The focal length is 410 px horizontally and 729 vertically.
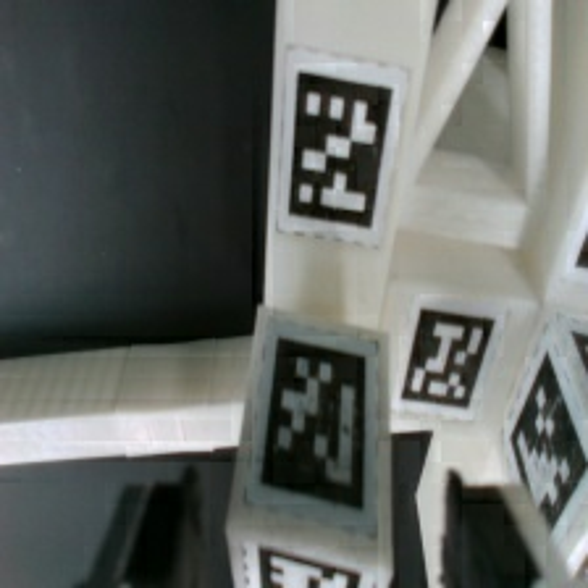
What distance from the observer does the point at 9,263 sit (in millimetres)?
236

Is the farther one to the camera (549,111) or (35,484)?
(35,484)

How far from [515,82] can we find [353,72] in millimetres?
44

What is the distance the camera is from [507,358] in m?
0.117

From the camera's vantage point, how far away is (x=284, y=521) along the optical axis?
0.266 ft

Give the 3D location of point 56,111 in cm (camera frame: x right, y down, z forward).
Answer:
(-11.7, -4.9, 20.2)

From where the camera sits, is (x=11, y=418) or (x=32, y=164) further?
(x=11, y=418)

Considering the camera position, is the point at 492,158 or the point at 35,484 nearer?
the point at 492,158

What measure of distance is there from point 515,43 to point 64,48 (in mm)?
185

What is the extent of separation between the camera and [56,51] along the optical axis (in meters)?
0.190

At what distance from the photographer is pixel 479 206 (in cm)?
10.8

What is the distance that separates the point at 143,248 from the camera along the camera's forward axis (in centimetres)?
23.1

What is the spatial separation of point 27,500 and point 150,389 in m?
0.149

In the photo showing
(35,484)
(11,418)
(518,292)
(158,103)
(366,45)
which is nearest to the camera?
(366,45)

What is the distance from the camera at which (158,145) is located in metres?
0.208

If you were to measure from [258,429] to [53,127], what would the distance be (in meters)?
0.173

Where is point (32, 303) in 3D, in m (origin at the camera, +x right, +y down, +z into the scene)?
(-0.158, 0.005, 0.247)

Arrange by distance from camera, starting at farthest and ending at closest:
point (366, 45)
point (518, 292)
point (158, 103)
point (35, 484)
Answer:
1. point (35, 484)
2. point (158, 103)
3. point (518, 292)
4. point (366, 45)

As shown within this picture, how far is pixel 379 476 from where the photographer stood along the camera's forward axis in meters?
0.084

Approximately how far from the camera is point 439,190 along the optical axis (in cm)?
10.7

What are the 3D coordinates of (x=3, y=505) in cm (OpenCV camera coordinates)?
(-22.6, 9.3, 31.7)

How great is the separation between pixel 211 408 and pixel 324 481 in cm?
16.3
